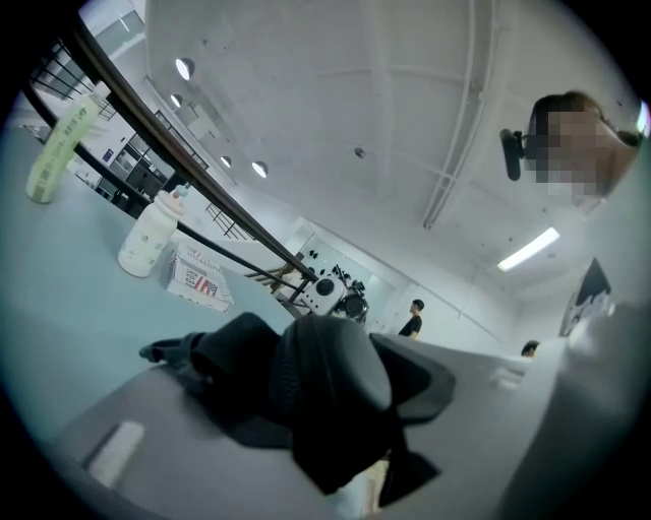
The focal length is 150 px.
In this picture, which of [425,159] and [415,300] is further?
[415,300]

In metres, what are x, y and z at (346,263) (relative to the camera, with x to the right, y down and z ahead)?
(0.529, 0.172, 5.074)

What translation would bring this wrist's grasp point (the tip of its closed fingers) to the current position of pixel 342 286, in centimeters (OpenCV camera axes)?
(10.5, 22.3, 134.5)

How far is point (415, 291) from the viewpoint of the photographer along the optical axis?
2.789 m

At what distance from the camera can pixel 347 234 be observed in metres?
3.476

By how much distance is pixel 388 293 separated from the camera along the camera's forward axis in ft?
14.823

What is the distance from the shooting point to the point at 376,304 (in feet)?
14.693

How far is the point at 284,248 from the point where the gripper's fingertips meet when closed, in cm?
102.8

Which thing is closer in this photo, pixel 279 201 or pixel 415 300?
pixel 415 300

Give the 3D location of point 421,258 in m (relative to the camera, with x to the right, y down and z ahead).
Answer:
(1.902, 0.001, 2.920)

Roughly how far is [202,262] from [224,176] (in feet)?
23.470

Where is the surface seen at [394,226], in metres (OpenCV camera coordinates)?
(1.439, -0.715, 3.275)

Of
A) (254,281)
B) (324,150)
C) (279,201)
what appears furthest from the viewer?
(279,201)

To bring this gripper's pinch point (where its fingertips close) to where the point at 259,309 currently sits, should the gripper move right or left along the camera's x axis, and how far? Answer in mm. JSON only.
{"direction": "left", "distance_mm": 281}

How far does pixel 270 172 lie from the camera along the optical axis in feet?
15.514

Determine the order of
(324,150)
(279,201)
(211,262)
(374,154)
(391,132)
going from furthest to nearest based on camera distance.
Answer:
(279,201)
(324,150)
(374,154)
(391,132)
(211,262)

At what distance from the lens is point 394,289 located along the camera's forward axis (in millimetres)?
4486

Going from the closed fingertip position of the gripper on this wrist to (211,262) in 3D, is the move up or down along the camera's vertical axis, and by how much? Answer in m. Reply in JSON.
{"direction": "up", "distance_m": 0.039}

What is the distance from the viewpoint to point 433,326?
97.21 inches

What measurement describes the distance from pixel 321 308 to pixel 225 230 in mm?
5188

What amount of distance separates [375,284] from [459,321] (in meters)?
2.616

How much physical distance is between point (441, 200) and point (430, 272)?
1.422 metres

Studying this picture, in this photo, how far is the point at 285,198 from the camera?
4251mm

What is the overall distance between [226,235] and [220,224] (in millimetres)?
711

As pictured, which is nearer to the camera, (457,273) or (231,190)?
(457,273)

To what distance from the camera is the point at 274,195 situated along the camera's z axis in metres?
4.414

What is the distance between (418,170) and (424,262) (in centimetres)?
181.8
